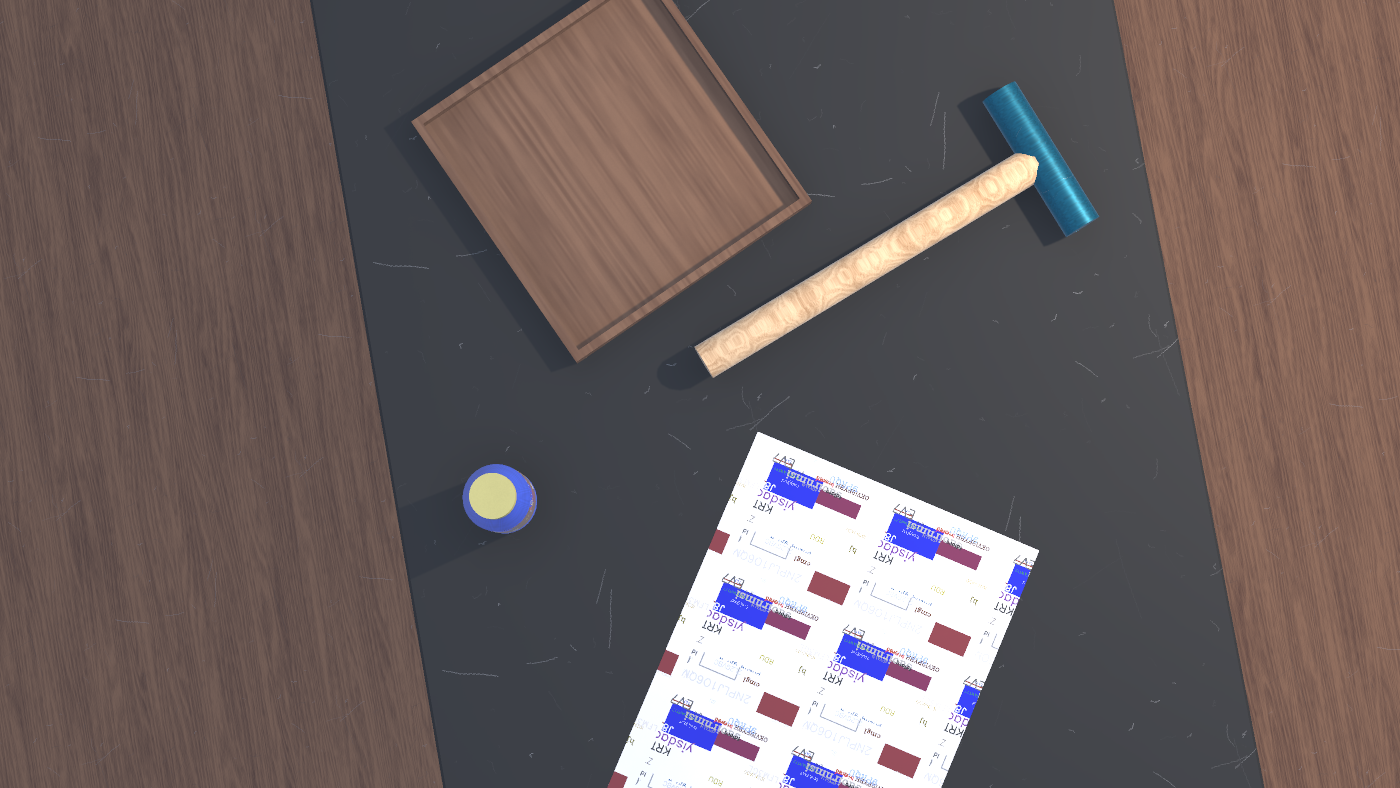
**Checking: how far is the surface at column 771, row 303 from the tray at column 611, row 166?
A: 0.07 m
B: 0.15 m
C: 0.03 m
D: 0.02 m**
B

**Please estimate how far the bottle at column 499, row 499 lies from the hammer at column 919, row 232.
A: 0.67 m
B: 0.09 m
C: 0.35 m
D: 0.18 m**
C

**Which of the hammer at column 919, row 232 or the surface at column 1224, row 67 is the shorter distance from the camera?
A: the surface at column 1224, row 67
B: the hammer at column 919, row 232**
B

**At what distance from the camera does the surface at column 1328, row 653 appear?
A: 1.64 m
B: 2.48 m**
B

